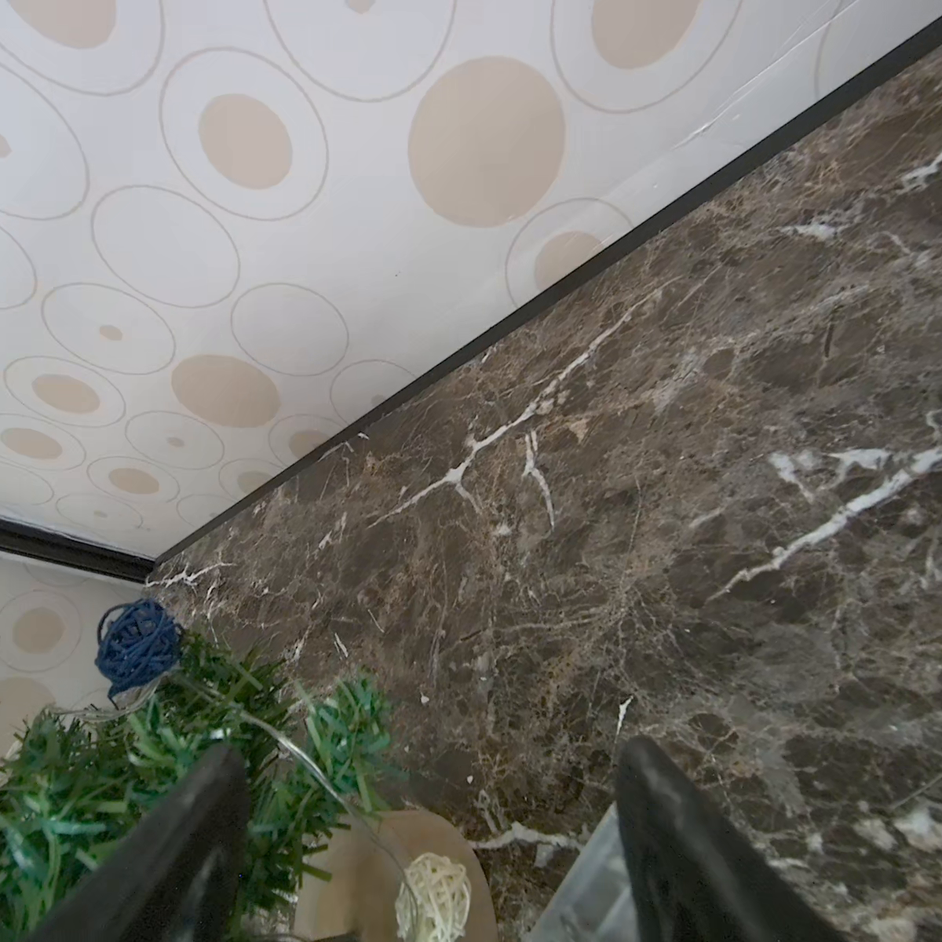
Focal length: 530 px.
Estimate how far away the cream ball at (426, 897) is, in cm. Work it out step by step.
Physical size ≈ 2.8 cm
Edges: (397, 897), (471, 897)
Size in the image = 471 - 397 = 74 px
Distance = focal length × physical size / size in the image = 530 × 2.8 / 74 = 20.1 cm
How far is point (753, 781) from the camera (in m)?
0.218
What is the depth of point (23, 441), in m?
0.590
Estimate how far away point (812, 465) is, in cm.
24.2
